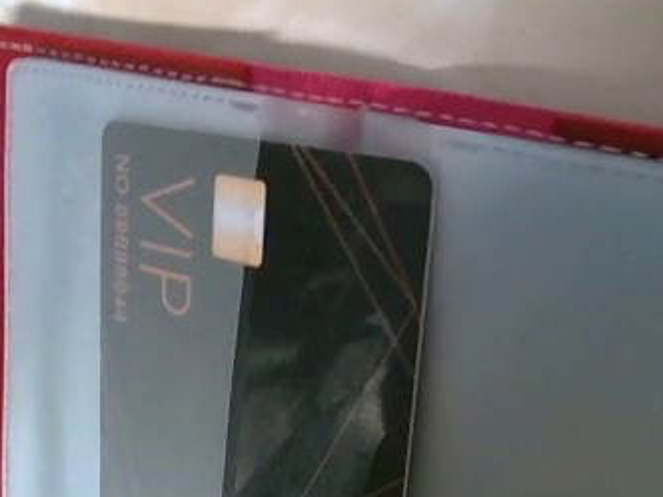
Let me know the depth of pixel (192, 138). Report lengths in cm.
11.7 cm.

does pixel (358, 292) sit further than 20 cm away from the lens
no

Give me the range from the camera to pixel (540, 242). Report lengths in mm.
That's 86 mm.

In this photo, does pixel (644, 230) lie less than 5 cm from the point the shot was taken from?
no

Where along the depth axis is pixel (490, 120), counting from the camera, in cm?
It's roughly 9.0 cm from the lens.

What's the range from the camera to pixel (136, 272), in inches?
It's roughly 5.0 in from the lens.

